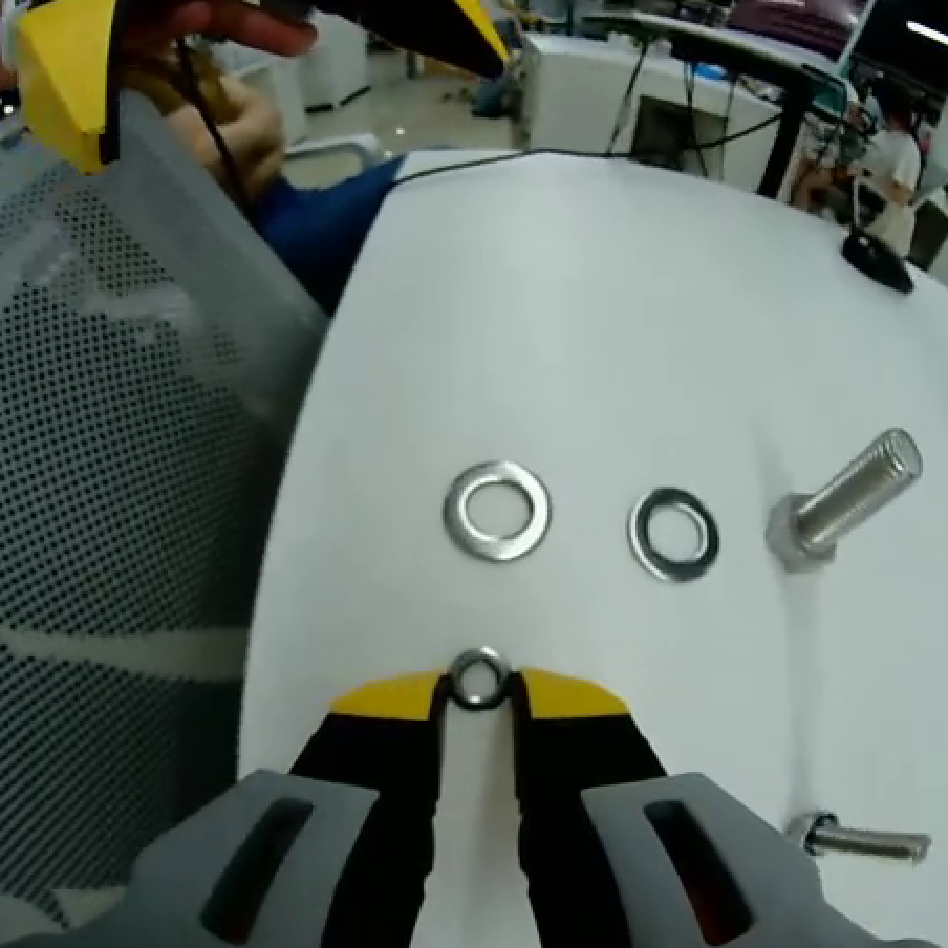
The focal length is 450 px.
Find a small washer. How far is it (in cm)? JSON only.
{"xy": [481, 544], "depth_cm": 14.4}
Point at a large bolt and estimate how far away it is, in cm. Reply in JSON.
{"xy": [808, 523], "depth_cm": 12.3}
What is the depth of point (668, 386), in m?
0.177
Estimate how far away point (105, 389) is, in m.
0.122
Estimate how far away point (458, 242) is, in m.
0.237
